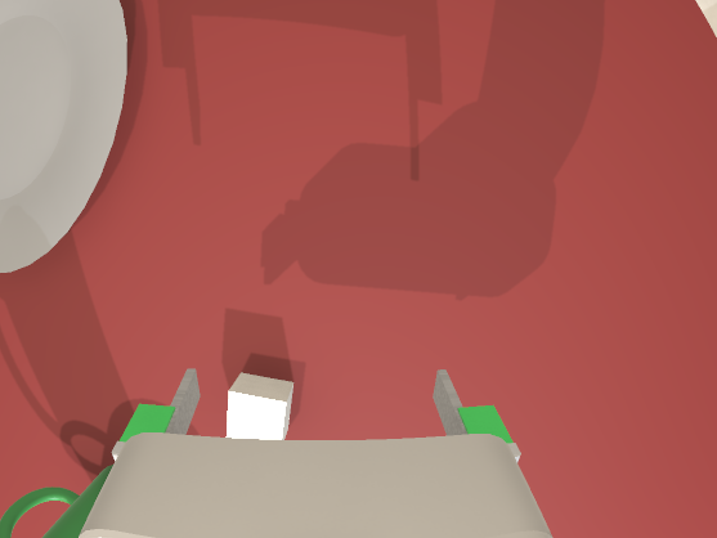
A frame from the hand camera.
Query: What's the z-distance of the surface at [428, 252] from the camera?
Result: about 0.211 m
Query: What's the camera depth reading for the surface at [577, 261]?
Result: about 0.210 m
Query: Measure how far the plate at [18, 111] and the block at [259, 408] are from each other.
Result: about 0.234 m
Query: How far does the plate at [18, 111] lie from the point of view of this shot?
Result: about 0.193 m
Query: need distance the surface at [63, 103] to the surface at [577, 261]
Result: about 0.302 m
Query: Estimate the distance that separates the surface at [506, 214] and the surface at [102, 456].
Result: about 0.296 m
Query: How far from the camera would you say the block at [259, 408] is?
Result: about 0.201 m
